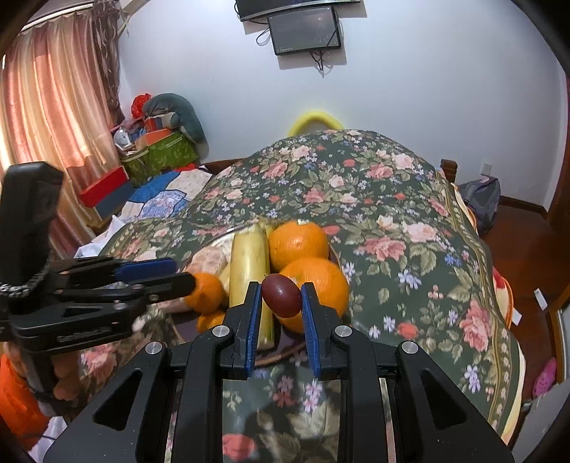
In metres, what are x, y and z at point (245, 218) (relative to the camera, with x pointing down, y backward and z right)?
(-0.036, -0.436, -0.065)

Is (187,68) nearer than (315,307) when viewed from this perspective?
No

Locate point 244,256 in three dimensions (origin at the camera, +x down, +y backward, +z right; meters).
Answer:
(0.018, -0.191, -0.030)

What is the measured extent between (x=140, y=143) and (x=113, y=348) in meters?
1.559

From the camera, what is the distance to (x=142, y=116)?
1.394m

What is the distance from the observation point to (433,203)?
1.122ft

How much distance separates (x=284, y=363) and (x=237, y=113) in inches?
62.57

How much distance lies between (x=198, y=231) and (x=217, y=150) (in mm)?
1490

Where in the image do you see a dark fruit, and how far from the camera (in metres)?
(281,294), 0.117 metres

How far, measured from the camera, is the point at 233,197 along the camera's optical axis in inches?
19.61

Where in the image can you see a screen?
(303,28)

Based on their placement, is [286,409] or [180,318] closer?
[286,409]

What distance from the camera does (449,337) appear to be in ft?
0.493

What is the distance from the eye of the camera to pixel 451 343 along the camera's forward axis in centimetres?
14.5

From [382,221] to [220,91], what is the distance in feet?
4.983

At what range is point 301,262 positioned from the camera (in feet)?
0.561

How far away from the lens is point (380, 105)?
1.053 metres

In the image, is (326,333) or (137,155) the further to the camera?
(137,155)

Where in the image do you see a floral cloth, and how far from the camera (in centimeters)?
(392, 199), 35.5 centimeters

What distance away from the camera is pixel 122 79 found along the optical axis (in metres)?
1.304
